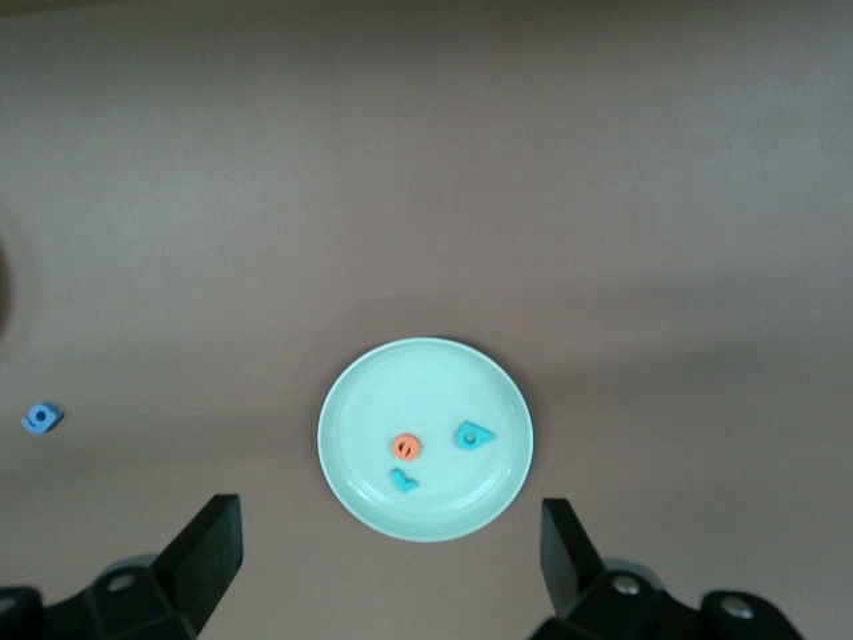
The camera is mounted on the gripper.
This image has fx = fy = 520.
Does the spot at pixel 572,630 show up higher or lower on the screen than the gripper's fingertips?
lower
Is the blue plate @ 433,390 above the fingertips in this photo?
yes
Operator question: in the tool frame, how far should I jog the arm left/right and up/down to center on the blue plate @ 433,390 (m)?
right 0.018 m and down 0.041 m
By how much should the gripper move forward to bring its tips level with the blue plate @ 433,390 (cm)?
31.8 cm
